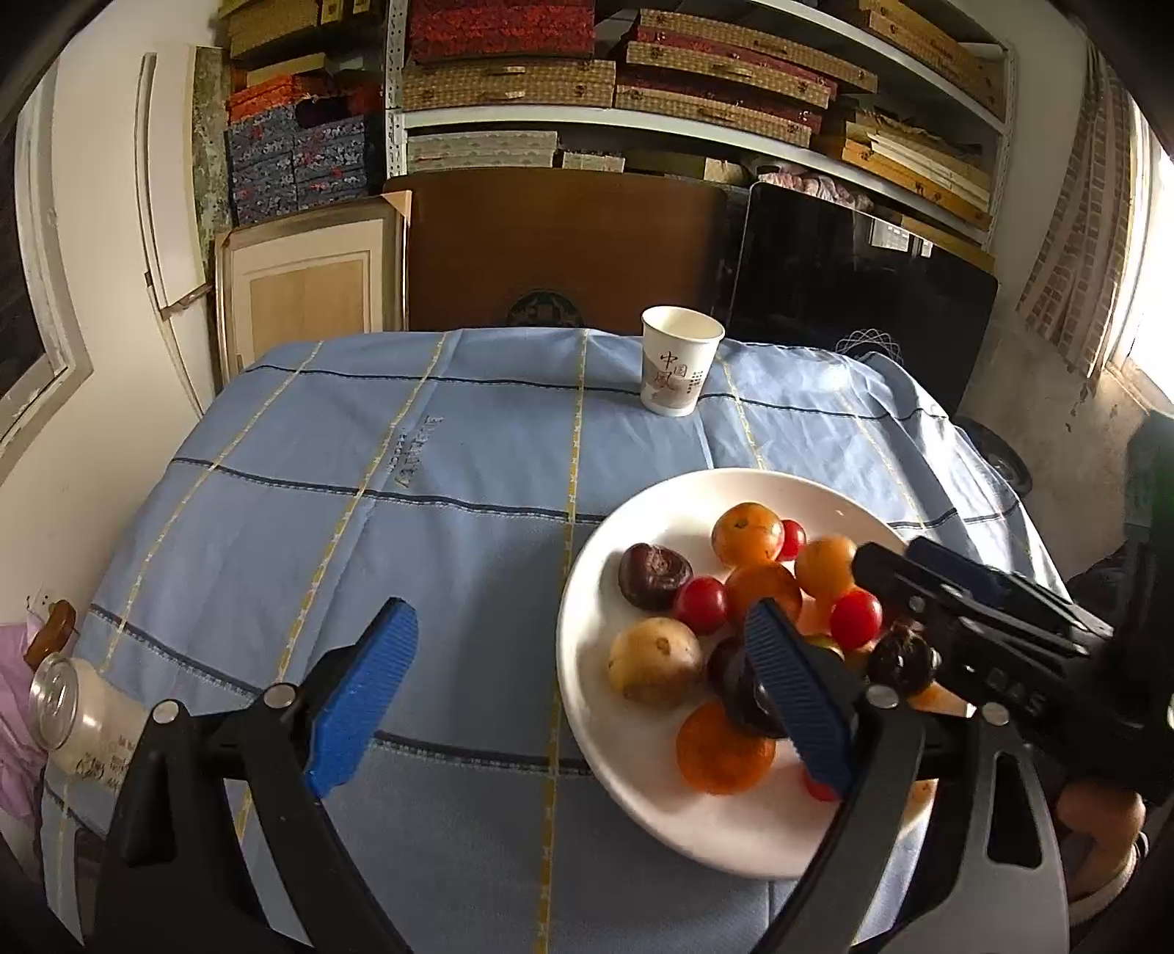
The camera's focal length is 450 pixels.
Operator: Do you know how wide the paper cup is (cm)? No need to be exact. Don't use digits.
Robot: Six centimetres
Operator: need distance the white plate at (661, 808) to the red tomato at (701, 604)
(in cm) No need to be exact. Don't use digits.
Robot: Ten centimetres
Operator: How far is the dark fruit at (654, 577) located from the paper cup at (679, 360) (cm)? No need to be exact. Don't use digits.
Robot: Twenty centimetres
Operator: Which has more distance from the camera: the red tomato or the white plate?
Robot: The red tomato
